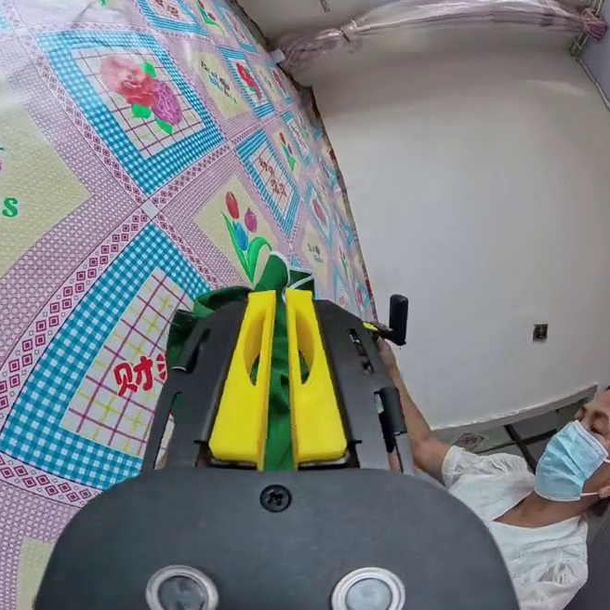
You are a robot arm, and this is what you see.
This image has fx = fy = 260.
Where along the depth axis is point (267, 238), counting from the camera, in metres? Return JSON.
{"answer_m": 0.472}
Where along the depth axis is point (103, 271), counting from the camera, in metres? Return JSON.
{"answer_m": 0.174}
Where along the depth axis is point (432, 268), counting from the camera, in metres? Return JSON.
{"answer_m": 1.295}
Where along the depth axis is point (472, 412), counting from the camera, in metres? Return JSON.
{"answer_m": 1.313}
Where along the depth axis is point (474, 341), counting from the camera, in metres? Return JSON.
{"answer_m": 1.259}
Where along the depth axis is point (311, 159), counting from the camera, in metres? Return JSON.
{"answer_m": 1.032}
